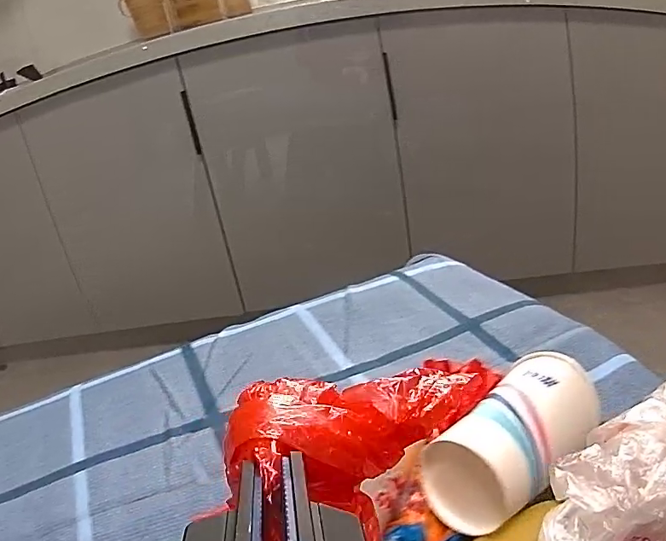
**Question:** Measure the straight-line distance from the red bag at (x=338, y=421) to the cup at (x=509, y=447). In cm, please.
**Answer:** Just about 11.7 cm.

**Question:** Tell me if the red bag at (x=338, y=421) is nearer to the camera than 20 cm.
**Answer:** Yes

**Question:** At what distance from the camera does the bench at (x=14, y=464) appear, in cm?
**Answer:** Roughly 32.5 cm from the viewpoint.

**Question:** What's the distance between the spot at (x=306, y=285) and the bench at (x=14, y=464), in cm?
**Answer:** approx 98.4 cm

